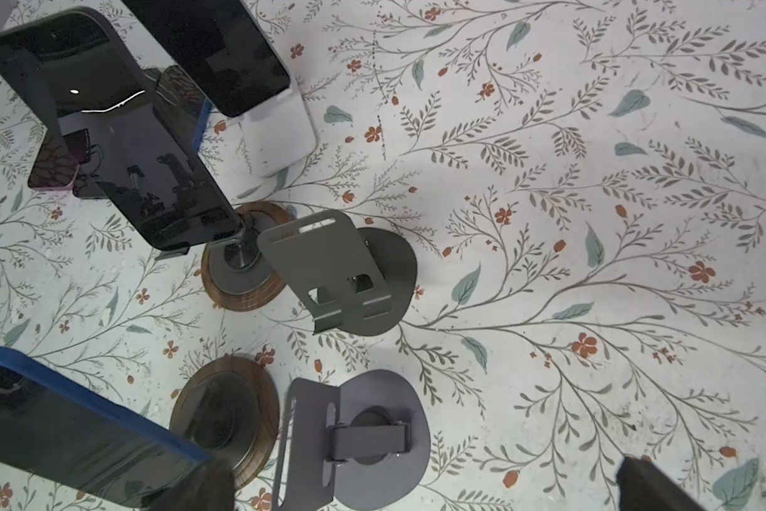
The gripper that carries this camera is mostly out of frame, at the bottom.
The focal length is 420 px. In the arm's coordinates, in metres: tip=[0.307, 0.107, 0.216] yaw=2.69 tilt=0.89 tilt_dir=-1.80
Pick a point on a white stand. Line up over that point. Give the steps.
White stand: at (278, 138)
Spot straight below the gripper: (503, 446)
Offset right in the picture ≈ -0.193 m
Offset up in the picture ≈ 0.251 m
Picture right, in the arm's axes = (cos(yaw), sin(yaw)) = (cos(2.69), sin(2.69)) = (-0.900, 0.436)
Picture up, in the arm's axes = (-sin(yaw), cos(yaw)) = (-0.436, -0.900)
Move = offset right × picture right + offset up × picture up = -0.193 × (-0.900, 0.436) + 0.251 × (-0.436, -0.900) = (0.064, -0.310) m
Target = tip + move = (0.307, 0.107) + (0.064, -0.310) = (0.371, -0.203) m
Distance to move = √(0.064² + (-0.310)²) = 0.317 m
Lined up before the move (within 0.02 m)? 0.317 ≥ 0.02, so no
